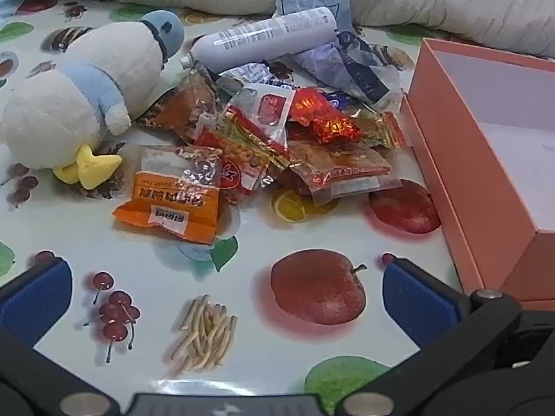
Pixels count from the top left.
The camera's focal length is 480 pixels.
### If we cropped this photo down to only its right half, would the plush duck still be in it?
No.

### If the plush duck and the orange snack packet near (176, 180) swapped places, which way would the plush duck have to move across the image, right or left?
Right.

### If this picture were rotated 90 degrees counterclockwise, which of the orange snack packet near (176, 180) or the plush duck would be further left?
The plush duck.

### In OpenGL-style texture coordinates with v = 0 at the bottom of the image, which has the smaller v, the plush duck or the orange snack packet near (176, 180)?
The orange snack packet.

